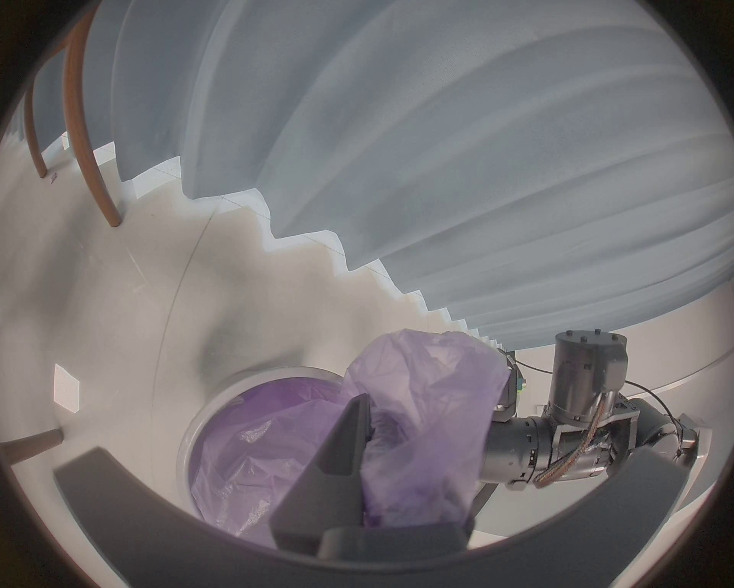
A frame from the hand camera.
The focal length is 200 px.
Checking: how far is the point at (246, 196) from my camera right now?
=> It's 40.3 centimeters away.
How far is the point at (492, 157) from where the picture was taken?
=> About 22.9 centimeters.
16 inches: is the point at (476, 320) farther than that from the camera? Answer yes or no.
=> yes
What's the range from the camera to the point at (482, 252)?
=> Its depth is about 42.8 centimeters.
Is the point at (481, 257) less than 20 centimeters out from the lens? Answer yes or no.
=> no
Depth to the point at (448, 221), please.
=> 31.7 centimeters or so.
